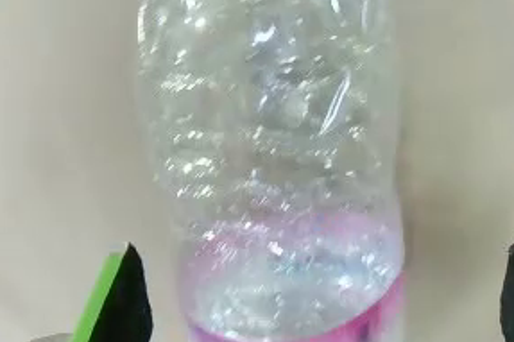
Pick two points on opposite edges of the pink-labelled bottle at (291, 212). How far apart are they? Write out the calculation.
Physical size ~ 5.2 cm
Endpoints: (170, 217), (399, 209)
Size in the image = sqrt((399 - 170)**2 + (217 - 209)**2) = 229 px
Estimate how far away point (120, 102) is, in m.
0.175
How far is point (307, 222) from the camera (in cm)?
13.3
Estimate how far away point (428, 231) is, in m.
0.178
